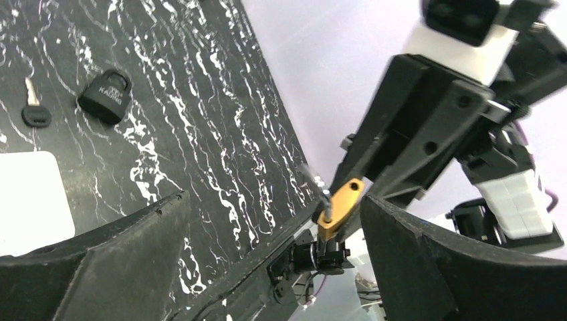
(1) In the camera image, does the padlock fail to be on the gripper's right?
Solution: Yes
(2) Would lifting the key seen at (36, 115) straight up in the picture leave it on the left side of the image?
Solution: Yes
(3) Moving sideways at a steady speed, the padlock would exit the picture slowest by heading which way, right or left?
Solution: Right
